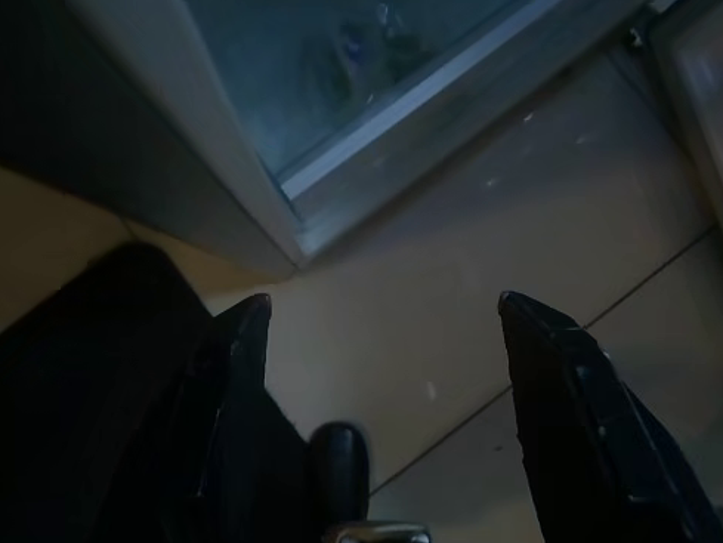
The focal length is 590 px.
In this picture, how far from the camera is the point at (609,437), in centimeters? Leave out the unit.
7.4
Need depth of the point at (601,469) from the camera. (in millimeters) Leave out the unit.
72
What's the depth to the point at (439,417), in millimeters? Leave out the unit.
673
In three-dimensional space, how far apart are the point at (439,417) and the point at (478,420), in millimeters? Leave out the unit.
44
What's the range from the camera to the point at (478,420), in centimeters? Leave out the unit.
67.5
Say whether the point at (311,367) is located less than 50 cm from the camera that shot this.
No
